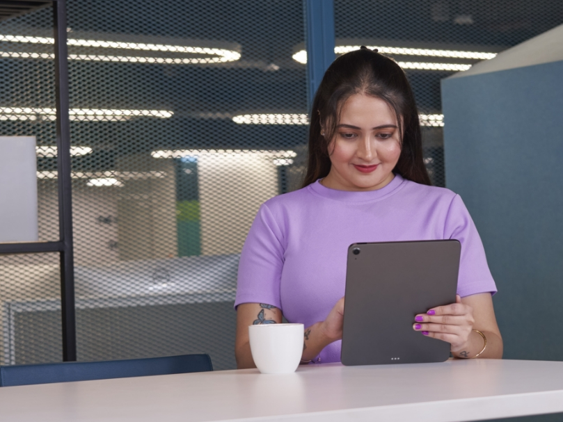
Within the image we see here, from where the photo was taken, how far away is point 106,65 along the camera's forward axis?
10.5 ft

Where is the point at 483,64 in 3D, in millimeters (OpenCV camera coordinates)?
(722, -526, 3655)

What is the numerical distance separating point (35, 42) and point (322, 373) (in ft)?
6.24

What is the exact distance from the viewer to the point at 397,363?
5.31 ft

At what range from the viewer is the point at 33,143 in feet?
7.76

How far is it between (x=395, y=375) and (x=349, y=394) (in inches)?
9.4

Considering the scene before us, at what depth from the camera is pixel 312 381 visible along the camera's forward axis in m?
1.40

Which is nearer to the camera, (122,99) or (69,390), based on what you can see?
(69,390)

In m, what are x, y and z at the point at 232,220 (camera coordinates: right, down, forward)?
(-0.16, 0.03, 3.35)

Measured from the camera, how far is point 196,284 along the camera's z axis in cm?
327

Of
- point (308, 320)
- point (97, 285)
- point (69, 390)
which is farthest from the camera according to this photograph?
point (97, 285)

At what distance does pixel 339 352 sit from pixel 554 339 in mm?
1674

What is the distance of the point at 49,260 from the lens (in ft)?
9.93

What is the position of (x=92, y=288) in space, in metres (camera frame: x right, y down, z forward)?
(-0.58, 0.24, 3.13)

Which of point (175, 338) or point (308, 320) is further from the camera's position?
point (175, 338)

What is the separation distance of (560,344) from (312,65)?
1232mm

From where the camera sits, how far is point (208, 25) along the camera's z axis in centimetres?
336

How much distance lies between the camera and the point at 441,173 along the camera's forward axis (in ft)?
12.2

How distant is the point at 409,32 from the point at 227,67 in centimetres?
74

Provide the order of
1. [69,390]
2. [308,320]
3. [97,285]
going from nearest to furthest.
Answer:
[69,390]
[308,320]
[97,285]

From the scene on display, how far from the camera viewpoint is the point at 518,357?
335 cm

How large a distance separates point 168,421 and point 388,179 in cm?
98
